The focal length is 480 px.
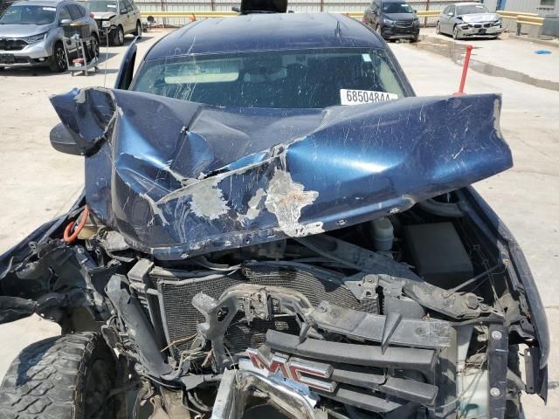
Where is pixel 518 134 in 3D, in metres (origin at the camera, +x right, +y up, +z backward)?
(3.64, 1.14, -7.36)

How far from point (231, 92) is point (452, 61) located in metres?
13.2

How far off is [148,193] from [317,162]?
0.64m

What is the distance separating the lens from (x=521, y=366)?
2.85 meters

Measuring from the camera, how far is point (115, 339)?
7.25 feet

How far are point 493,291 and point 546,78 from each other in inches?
448

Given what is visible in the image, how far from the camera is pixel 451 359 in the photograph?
1.73m

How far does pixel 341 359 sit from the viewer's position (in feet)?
5.26

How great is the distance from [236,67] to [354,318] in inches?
72.7

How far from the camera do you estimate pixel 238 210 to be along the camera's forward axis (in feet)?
5.53

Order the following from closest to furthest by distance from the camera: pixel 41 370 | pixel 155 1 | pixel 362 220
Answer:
pixel 362 220 < pixel 41 370 < pixel 155 1

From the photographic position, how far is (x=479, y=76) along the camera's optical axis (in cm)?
1187

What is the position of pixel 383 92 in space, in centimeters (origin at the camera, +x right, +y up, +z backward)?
(63, 71, -293)

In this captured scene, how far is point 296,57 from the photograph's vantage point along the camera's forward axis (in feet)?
9.73

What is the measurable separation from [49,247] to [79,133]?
0.54 metres

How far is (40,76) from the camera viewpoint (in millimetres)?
11961

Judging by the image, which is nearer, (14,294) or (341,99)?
(14,294)

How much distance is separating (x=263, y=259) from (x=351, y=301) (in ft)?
1.19

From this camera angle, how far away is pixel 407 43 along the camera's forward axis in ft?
63.2

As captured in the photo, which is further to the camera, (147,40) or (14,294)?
(147,40)

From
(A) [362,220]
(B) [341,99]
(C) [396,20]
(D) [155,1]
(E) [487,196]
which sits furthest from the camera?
(D) [155,1]

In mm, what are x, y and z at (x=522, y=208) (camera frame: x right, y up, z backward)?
(2476, 13, -4922)
